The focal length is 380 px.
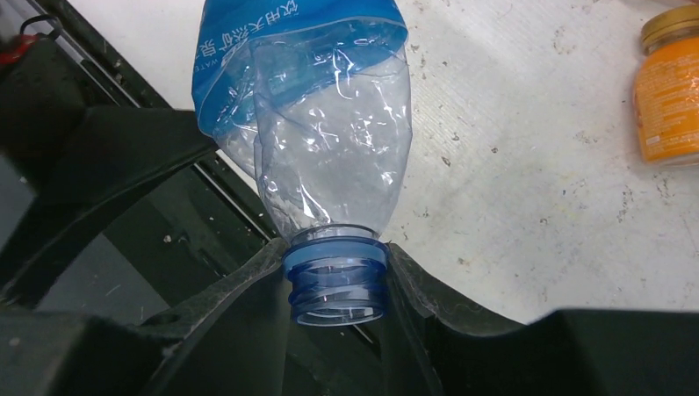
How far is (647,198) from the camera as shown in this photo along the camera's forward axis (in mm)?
334

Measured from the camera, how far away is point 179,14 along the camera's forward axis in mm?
414

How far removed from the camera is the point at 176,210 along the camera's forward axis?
0.418m

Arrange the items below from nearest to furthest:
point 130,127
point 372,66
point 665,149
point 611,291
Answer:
point 372,66 < point 130,127 < point 665,149 < point 611,291

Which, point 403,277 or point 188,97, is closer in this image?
point 403,277

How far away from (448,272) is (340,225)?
0.275 meters

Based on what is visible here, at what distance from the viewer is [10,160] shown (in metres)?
0.145

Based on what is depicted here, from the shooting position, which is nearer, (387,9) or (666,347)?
(666,347)

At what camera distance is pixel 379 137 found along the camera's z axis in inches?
4.99

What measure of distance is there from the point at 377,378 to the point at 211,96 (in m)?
0.336

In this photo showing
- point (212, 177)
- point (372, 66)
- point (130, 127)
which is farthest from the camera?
point (212, 177)

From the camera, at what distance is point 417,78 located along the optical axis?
367 millimetres

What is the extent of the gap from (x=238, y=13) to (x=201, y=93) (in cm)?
3.5

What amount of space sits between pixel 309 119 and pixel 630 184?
1.099ft

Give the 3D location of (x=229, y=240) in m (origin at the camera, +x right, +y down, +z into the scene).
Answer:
(-0.129, 0.045, 0.408)

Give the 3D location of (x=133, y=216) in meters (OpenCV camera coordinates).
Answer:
(-0.246, 0.021, 0.427)

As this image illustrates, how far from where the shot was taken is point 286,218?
0.402ft

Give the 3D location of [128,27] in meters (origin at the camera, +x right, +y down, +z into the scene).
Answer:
(-0.253, -0.195, 0.427)

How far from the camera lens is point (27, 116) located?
15.0cm

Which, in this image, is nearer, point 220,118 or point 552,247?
point 220,118

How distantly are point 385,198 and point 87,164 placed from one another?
5.22 inches

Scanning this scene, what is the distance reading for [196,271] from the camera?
414 millimetres

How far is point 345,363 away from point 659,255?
11.98 inches
